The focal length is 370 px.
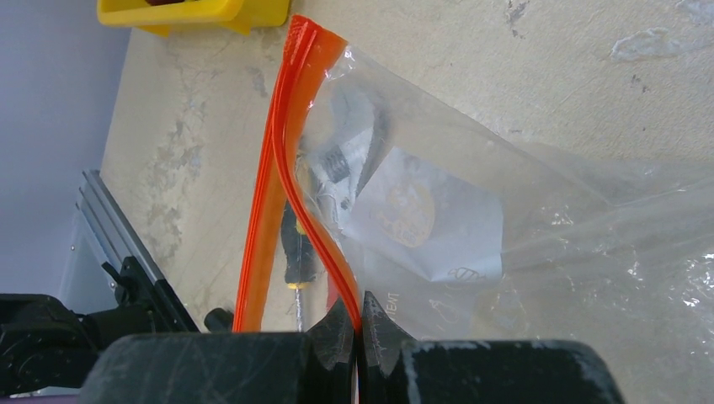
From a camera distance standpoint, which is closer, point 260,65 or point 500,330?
point 500,330

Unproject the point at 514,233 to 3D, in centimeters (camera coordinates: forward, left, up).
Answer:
(19.7, -8.2, -1.5)

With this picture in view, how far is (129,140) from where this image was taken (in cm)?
48.5

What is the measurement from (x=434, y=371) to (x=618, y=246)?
17.8 centimetres

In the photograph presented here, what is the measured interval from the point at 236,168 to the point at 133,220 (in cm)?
23.4

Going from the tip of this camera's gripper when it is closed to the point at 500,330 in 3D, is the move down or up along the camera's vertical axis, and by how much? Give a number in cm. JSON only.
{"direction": "down", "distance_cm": 3.3}

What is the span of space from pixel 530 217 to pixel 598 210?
3.1 cm

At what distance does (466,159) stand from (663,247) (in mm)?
101

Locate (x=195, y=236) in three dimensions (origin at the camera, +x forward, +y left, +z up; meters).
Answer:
(0.387, 0.178, -0.031)

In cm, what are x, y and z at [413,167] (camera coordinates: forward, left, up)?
(23.3, -3.2, 2.5)

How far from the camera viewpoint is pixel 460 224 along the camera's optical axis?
21.5 centimetres

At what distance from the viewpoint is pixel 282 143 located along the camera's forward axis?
4.67 inches

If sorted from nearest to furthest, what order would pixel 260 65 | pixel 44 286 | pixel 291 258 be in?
pixel 291 258 → pixel 260 65 → pixel 44 286

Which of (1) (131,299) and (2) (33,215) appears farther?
(2) (33,215)

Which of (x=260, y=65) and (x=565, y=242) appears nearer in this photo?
(x=565, y=242)

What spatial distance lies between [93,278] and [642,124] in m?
0.681

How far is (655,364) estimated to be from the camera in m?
0.161

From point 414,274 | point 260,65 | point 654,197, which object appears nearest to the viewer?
point 654,197

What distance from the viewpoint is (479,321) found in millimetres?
210

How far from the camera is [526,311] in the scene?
19.4 cm

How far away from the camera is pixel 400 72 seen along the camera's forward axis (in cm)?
23.7

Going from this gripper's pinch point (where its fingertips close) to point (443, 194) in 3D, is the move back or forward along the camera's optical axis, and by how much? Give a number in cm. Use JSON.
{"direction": "forward", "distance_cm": 7.6}

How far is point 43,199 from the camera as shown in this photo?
54.3cm

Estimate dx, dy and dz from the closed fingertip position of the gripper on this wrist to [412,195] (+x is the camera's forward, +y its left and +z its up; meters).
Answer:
(0.087, -0.033, 0.043)

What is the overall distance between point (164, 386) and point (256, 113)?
0.319m

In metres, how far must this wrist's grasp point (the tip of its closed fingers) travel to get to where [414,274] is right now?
0.090

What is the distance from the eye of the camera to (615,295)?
169 millimetres
